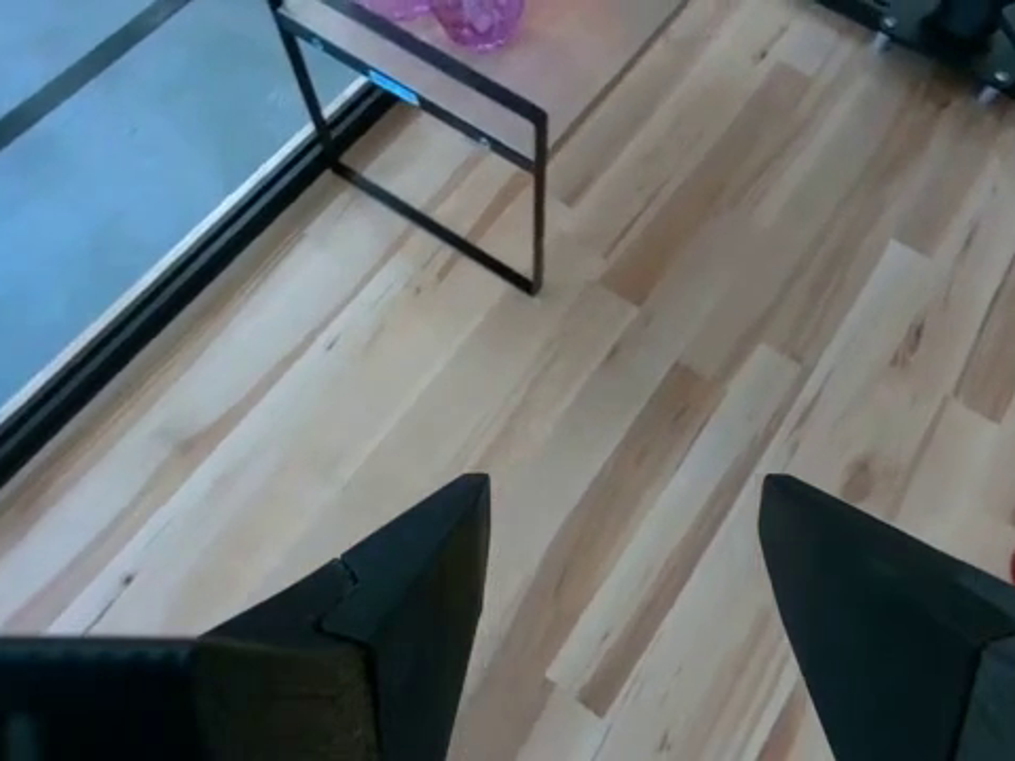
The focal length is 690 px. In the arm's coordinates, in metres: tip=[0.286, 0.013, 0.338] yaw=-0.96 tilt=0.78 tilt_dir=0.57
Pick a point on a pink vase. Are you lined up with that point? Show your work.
Pink vase: at (481, 32)
Where the gripper would land if it went straight down: (567, 648)
Error right in the picture ≈ -0.057 m
Error up in the picture ≈ 0.325 m
Picture right, in the arm's axes = (cos(yaw), sin(yaw)) = (cos(-0.96), sin(-0.96)) = (0.574, -0.819)
Picture up, in the arm's axes = (-sin(yaw), cos(yaw)) = (0.819, 0.574)
Move = error right * picture right + error up * picture up = -0.057 * (0.574, -0.819) + 0.325 * (0.819, 0.574) = (0.233, 0.233) m
Goal = tip + move = (0.286, 0.013) + (0.233, 0.233) = (0.519, 0.246) m
Length of the move = sqrt(0.233^2 + 0.233^2) = 0.330 m
Lined up (within 0.02 m)? 0.330 >= 0.02, so no
